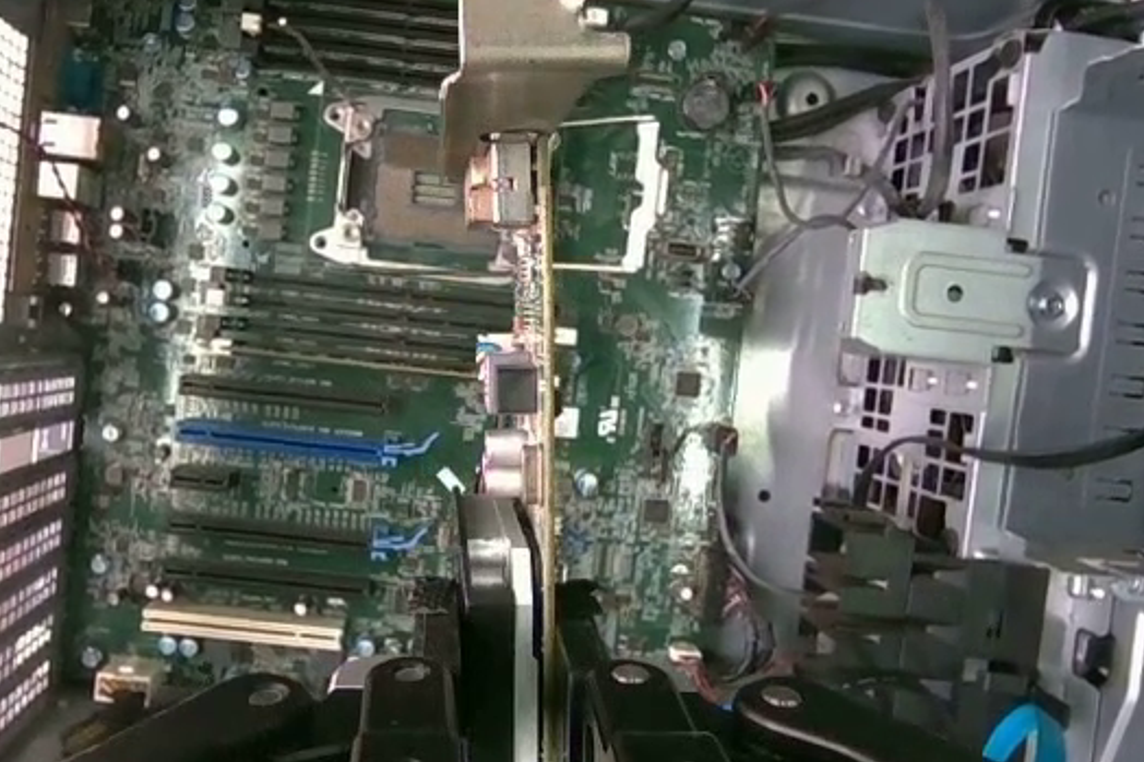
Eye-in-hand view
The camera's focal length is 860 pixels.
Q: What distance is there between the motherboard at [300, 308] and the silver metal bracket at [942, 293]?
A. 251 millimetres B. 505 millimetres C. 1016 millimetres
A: A
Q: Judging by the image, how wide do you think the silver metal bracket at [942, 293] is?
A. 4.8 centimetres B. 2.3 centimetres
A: A
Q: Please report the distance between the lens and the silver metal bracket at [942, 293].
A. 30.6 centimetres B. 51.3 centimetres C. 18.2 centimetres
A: A
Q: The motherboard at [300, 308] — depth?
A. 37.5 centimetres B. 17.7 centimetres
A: A
